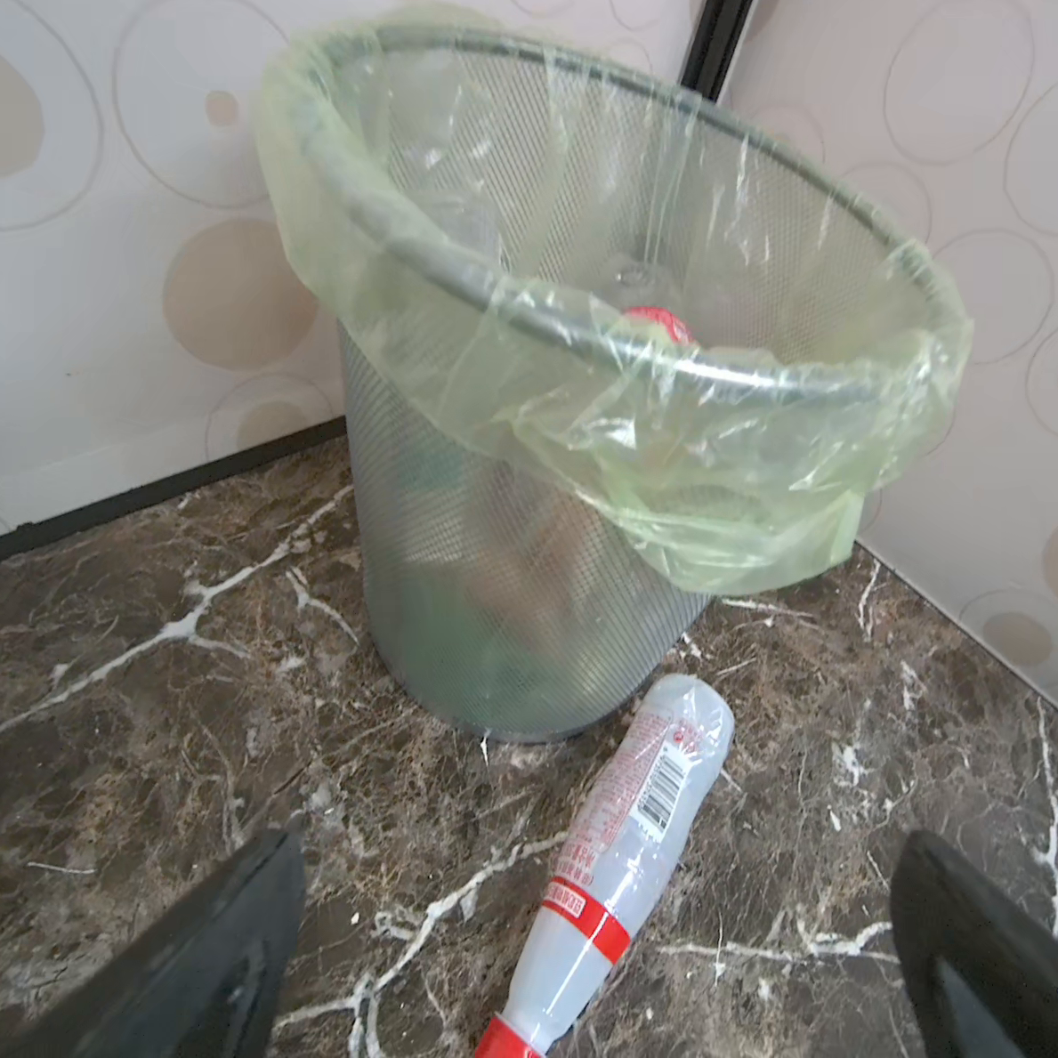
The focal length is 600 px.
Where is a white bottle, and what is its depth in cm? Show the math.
Pixel: (630, 829)
Endpoints: (560, 855), (656, 901)
Apparent span = √((656 - 560)² + (901 - 855)²) = 106 px
Actual span ≈ 5.3 cm
Depth = focal length × actual span / apparent span = 600 × 5.3 / 106 = 30.0 cm
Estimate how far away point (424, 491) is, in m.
0.236
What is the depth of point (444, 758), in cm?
35.4
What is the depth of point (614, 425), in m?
0.158
